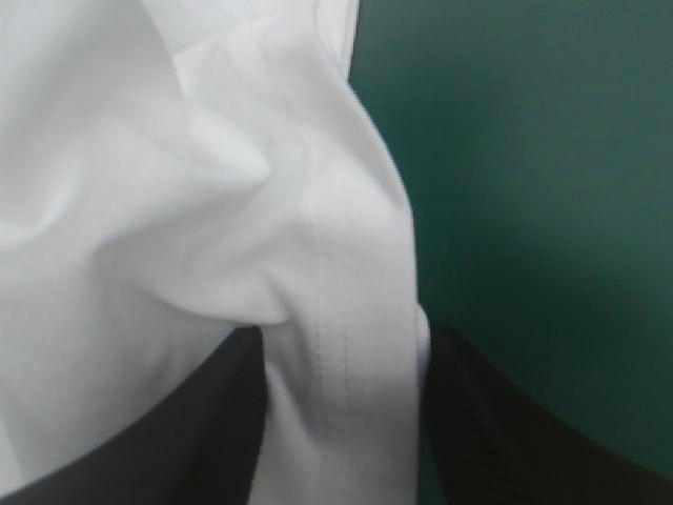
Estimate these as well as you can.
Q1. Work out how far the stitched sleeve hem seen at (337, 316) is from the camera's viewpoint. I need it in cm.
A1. About 11.7 centimeters from the camera.

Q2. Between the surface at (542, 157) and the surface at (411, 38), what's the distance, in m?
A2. My estimate is 0.039 meters.

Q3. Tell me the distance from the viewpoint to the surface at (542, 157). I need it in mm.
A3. Roughly 115 millimeters from the viewpoint.

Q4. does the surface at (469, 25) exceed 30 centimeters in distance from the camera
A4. no

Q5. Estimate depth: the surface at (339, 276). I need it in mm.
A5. 117 millimeters.

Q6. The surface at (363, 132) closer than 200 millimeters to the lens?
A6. yes

